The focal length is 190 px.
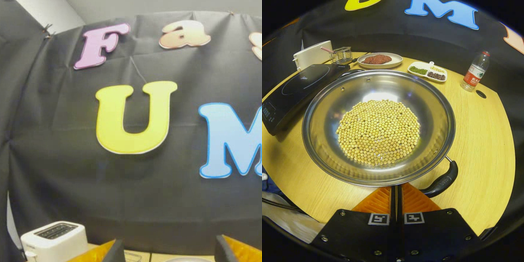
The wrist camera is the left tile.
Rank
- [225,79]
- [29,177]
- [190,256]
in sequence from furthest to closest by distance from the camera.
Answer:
[29,177], [225,79], [190,256]

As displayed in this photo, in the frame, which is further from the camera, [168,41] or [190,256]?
[168,41]

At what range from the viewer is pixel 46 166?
0.810 meters

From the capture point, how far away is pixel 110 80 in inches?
34.08

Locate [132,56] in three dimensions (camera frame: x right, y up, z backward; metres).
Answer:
(-0.004, 0.423, -0.888)

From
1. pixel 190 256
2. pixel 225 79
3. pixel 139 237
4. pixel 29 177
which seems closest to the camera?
pixel 190 256

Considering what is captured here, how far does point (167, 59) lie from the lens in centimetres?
82.5

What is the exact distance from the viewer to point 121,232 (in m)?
0.666

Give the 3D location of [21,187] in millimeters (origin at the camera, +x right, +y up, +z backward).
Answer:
(-569, -291, -817)

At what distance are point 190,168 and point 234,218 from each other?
0.929ft

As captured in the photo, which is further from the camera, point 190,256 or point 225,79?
point 225,79

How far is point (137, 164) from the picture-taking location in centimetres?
71.3

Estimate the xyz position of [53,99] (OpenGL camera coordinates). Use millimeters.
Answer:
(-404, 195, -925)

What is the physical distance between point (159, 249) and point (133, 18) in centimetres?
142.9

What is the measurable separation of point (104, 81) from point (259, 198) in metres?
0.880

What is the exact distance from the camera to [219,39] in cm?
79.5

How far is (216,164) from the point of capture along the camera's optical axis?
2.097 ft

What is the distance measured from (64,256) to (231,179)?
65.0cm

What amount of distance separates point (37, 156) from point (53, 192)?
0.214 metres

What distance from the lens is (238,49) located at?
2.461 feet

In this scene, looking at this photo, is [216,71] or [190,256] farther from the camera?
[216,71]

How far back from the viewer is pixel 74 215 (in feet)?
2.394

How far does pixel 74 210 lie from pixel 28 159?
0.368 m
